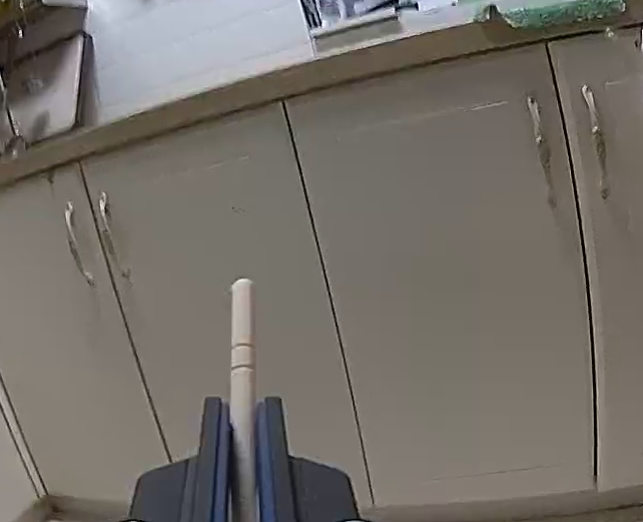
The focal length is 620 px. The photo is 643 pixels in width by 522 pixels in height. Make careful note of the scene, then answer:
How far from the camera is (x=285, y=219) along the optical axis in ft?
3.016

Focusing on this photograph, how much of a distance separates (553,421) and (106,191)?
0.813m

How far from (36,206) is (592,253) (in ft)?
3.027

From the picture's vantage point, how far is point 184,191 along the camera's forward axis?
946 mm

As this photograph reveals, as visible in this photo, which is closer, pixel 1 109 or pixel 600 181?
pixel 600 181

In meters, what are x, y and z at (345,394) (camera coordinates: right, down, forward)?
(0.040, 0.213, 0.978)

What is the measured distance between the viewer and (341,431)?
1.000 metres

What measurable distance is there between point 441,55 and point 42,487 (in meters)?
1.223

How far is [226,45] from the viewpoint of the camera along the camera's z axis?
144.5 cm

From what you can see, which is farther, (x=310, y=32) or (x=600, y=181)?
(x=310, y=32)

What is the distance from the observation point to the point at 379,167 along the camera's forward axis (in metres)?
0.863

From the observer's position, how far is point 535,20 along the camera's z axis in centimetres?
74.8

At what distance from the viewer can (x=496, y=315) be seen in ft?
2.881

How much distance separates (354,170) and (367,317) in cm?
22.1

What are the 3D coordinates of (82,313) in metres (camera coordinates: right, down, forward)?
(-0.432, 0.095, 1.063)

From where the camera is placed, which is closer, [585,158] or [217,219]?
[585,158]

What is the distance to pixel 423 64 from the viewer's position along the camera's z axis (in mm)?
807

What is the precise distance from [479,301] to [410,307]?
0.339 feet

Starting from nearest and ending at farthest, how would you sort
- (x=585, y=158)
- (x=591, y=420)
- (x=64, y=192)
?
(x=585, y=158), (x=591, y=420), (x=64, y=192)

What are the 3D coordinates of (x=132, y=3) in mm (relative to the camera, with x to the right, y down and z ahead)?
(-479, -680, 1469)

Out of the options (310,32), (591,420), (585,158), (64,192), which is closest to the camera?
(585,158)

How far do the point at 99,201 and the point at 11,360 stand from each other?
43.9 cm

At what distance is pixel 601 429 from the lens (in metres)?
0.881
